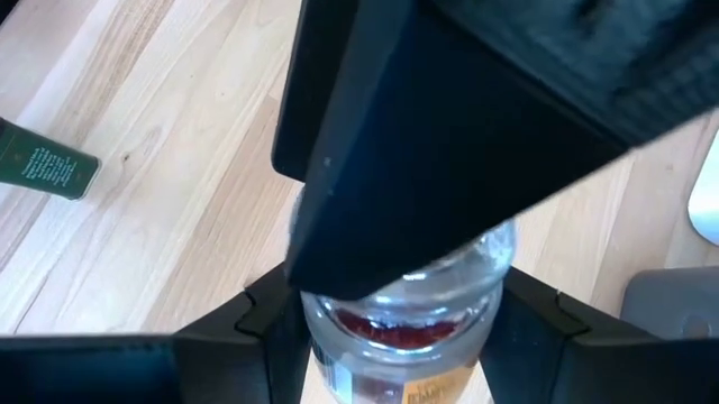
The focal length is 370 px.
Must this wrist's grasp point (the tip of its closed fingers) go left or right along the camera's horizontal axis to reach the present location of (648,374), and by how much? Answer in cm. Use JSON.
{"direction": "right", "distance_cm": 2.5}

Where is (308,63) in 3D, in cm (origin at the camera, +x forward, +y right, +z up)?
(6.8, -0.9, 2.6)

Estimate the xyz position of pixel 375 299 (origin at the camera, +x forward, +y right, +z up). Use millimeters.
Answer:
(65, 3, -18)

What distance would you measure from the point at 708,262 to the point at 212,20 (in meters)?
0.426

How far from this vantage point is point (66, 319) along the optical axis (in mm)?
232

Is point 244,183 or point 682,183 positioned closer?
point 244,183

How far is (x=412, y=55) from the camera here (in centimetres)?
2.8

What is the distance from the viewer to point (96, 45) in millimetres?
261

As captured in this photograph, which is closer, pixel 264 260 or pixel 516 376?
pixel 516 376

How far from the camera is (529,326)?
69 mm

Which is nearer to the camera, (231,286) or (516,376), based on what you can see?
(516,376)

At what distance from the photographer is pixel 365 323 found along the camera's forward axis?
0.069m

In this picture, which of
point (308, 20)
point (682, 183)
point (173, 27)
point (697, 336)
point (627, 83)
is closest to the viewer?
point (627, 83)

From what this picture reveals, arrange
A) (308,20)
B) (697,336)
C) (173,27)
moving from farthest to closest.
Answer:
(173,27) > (697,336) > (308,20)

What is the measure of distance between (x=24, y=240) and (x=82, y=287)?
49mm

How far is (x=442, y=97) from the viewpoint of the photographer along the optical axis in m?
0.030

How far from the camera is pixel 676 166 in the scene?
0.295 meters

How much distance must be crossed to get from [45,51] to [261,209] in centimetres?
19.0

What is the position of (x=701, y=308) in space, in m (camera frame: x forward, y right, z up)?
(0.220, 0.209, -0.065)

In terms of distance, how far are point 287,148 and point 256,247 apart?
190mm

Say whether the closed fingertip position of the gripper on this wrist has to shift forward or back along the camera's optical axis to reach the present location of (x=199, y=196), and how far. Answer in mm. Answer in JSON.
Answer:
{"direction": "forward", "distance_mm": 143}

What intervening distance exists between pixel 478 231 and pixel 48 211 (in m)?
0.297

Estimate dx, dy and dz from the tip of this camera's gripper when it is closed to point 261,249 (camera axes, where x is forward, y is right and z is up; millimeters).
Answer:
(142, -77, -15)

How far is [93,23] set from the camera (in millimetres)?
263

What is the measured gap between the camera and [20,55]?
10.01 inches

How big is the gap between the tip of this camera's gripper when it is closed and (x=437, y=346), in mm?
40

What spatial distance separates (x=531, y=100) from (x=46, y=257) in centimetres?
30.3
